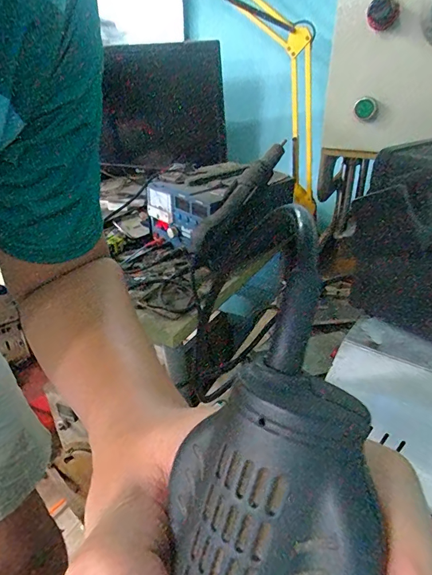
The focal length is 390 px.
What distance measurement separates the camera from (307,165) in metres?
0.88

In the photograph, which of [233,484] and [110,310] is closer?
[233,484]

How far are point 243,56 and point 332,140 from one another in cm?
57.5

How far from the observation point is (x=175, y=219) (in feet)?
2.34

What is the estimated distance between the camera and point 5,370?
52.8 centimetres

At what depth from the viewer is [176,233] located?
2.387 feet

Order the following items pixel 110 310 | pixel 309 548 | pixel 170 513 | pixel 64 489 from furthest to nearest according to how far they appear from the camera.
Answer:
pixel 64 489 → pixel 110 310 → pixel 170 513 → pixel 309 548

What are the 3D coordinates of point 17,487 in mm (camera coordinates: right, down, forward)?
(-253, 254, 503)

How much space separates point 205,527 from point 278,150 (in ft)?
2.06

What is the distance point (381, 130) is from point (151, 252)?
1.497ft

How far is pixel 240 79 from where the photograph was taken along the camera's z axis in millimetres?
1014

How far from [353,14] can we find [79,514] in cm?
115.1

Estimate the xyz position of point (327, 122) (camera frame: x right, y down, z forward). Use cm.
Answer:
(16.3, -24.3, 56.9)

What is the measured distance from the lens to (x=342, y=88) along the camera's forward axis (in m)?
0.55

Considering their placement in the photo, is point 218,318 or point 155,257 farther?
point 155,257

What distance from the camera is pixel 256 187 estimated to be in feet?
2.03

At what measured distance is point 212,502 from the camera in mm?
89

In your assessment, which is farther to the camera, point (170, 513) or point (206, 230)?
point (206, 230)

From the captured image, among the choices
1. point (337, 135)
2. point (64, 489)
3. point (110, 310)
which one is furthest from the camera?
point (64, 489)

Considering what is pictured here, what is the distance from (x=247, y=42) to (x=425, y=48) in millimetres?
609

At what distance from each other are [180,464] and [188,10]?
1189 mm

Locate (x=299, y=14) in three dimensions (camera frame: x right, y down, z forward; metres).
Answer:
(0.168, -0.552, 0.780)

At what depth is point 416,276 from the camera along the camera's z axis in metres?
0.55
